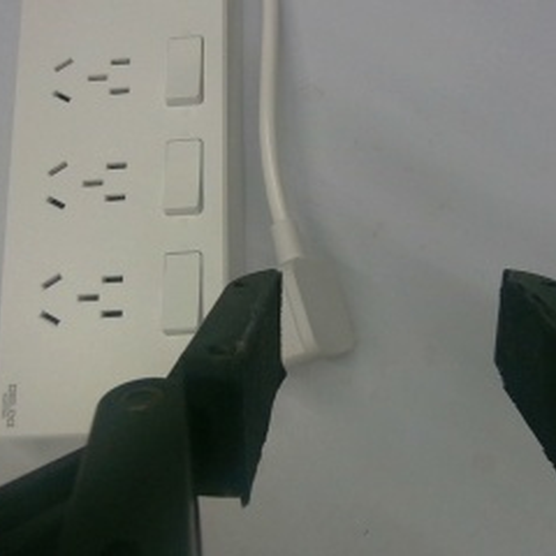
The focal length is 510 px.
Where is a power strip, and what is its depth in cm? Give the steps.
Location: (126, 200)
Edges: (7, 211), (238, 227)
Apparent span = √((238 - 7)² + (227 - 211)²) = 232 px
Physical span ≈ 8.9 cm
Depth = focal length × physical span / apparent span = 510 × 8.9 / 232 = 19.6 cm
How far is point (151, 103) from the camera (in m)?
0.195
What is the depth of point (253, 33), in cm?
22.3
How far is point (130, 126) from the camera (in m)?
0.194
